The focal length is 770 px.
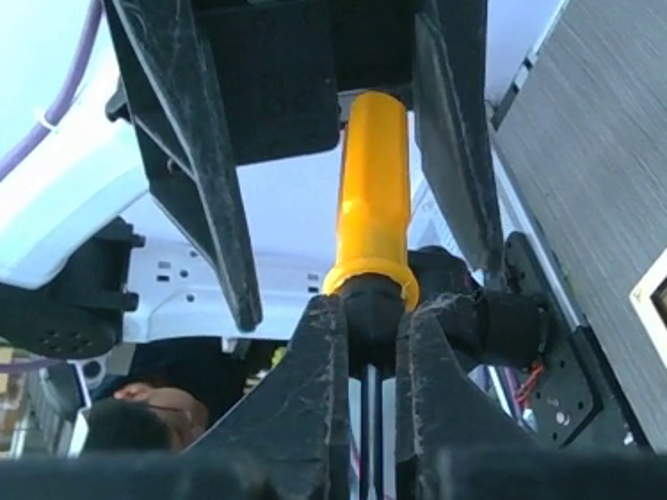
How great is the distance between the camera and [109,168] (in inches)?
15.45

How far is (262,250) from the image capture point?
95.5 cm

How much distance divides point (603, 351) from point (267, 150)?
0.416 metres

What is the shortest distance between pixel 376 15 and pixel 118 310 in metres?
0.353

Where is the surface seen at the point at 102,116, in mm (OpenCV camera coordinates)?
(-109, -64, 373)

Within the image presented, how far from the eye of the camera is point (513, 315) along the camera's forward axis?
2.015ft

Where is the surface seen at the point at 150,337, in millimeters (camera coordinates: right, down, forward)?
(-123, 59, 536)

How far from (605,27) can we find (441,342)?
58.5cm

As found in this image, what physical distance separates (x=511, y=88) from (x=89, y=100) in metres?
0.527

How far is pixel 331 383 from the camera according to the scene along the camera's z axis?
0.101 meters

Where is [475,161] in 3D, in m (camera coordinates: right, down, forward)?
(0.034, -0.021, 0.181)

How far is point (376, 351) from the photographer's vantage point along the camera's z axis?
0.121 meters

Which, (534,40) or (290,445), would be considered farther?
(534,40)

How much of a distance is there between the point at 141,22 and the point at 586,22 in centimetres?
56.1

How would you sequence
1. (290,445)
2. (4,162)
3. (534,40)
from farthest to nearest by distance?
(534,40), (4,162), (290,445)

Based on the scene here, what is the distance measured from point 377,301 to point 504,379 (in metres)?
0.560

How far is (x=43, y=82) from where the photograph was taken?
2.475 ft

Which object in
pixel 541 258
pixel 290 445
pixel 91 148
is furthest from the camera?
pixel 541 258

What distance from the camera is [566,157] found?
0.655 m

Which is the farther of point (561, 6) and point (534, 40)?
point (534, 40)

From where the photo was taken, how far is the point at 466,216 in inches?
7.36

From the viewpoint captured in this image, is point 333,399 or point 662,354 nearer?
point 333,399

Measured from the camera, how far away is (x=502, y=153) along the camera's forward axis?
2.505 feet
